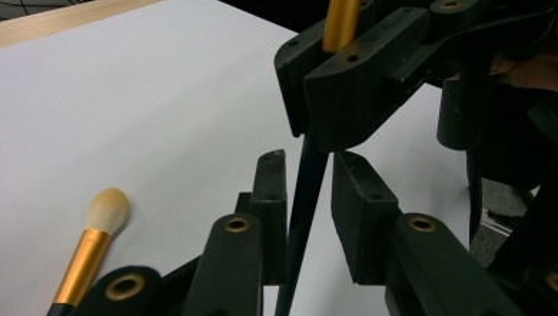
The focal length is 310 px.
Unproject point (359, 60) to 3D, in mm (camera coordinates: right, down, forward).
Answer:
(19, -22, 70)

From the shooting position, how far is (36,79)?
30.6cm

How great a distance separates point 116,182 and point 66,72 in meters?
0.167

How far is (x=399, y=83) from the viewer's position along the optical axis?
7.7cm

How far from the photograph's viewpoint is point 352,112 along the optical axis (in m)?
0.072

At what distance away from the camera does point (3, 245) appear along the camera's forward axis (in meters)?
0.192

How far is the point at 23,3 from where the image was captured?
154.1 centimetres

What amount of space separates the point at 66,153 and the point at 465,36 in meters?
0.280

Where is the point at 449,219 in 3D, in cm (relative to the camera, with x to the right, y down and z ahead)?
(15.7, 5.6, 28.1)

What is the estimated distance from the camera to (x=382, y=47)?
2.88 inches

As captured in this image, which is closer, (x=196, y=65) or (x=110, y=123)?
(x=110, y=123)

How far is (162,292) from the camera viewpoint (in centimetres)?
6.1

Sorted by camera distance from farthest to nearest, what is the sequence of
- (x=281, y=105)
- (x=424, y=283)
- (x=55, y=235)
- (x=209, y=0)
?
(x=209, y=0) > (x=281, y=105) > (x=55, y=235) > (x=424, y=283)

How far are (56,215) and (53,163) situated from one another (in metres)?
0.050

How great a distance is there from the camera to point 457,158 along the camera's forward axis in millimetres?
345

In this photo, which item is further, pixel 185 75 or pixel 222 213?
pixel 185 75

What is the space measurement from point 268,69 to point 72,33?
24.4cm

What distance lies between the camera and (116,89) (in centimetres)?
32.0

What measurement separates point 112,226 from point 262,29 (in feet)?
1.273

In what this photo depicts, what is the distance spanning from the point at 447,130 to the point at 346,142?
13.6 centimetres

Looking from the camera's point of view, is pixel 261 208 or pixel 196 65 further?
pixel 196 65

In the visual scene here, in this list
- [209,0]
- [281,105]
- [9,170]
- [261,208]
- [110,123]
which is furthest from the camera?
[209,0]

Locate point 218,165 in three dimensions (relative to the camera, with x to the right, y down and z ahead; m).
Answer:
(-0.053, 0.006, 0.275)
